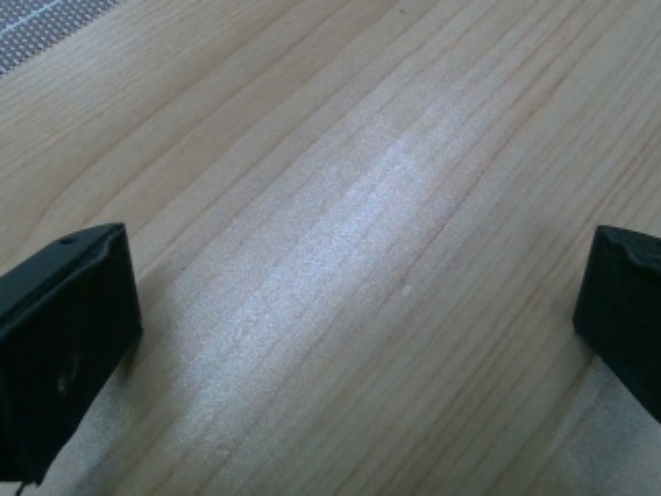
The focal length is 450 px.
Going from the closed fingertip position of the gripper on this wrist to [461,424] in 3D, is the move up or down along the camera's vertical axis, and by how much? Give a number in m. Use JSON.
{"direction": "down", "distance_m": 0.033}

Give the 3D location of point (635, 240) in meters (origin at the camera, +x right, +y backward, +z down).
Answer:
(0.051, -0.075, -0.001)

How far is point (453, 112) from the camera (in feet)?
0.39

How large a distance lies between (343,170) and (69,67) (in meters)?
0.08

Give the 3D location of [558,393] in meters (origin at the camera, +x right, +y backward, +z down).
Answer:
(0.047, -0.092, 0.030)

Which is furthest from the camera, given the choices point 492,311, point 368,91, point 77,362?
point 368,91

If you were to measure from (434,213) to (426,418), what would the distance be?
4.6 centimetres

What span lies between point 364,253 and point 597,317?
0.157ft

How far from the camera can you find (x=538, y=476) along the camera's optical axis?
8.6 centimetres

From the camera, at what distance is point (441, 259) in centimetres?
10.3

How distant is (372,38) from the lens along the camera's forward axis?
12.9 centimetres

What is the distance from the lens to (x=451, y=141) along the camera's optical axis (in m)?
0.12

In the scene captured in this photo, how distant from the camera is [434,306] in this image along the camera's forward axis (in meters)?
0.10

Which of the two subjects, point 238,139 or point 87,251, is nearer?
point 87,251

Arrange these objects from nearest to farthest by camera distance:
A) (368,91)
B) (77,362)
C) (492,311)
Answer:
(77,362), (492,311), (368,91)

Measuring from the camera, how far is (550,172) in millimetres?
113

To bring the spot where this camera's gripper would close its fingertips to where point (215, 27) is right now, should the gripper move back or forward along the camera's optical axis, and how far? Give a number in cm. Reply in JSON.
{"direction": "forward", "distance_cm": 1.8}

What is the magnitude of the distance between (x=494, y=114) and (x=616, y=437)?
8.0 centimetres

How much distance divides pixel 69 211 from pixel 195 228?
31mm

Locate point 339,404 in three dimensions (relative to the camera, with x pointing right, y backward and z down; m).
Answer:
(0.002, -0.091, 0.032)

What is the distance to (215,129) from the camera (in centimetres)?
11.6

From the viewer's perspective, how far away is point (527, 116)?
11.9 centimetres

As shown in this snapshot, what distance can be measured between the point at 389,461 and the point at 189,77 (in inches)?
4.25

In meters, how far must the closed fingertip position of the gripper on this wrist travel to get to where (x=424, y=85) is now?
0.05

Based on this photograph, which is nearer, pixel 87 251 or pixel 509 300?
pixel 87 251

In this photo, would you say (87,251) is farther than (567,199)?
No

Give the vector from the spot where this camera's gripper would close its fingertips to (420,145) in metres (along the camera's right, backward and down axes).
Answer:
(0.014, -0.004, -0.028)
